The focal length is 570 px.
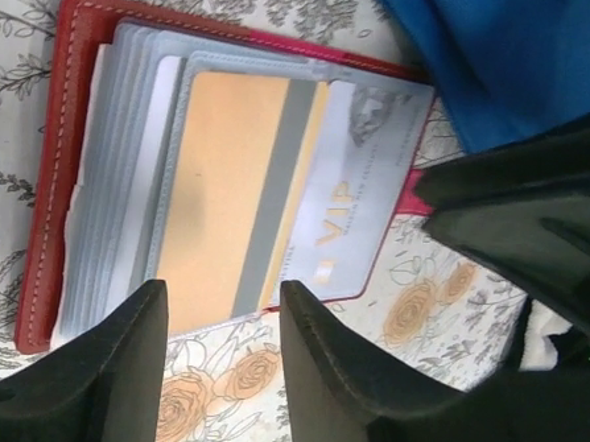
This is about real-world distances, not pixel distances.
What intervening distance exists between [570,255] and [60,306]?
6.43 inches

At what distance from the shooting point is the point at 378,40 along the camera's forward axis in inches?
8.23

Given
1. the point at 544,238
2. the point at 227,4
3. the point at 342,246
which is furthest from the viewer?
the point at 342,246

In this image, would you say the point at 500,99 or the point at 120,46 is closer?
the point at 120,46

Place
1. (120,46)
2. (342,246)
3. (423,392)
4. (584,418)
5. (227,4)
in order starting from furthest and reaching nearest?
(342,246)
(227,4)
(120,46)
(423,392)
(584,418)

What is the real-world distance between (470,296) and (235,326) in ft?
0.607

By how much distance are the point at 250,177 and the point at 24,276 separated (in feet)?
0.238

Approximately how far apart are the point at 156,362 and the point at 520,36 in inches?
7.02

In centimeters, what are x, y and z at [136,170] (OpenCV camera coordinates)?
(-4.2, -1.3, 14.7)

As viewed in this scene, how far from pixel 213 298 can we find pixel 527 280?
10.5 centimetres

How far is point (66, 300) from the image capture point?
6.33 inches

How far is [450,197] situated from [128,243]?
0.115 metres

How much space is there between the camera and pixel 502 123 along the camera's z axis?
0.839 ft

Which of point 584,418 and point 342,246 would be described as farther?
point 342,246

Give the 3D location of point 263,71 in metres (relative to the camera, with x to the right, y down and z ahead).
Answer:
(-0.009, -0.042, 0.161)

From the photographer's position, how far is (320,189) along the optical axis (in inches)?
8.26

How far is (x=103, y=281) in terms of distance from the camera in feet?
0.525

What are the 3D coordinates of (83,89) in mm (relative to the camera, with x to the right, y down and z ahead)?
(-55, -34, 142)

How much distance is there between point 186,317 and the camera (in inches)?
7.33

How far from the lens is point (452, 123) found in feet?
0.828

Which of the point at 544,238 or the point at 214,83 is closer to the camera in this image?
the point at 214,83

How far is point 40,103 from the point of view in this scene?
0.455 feet

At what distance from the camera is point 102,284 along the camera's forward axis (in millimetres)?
161
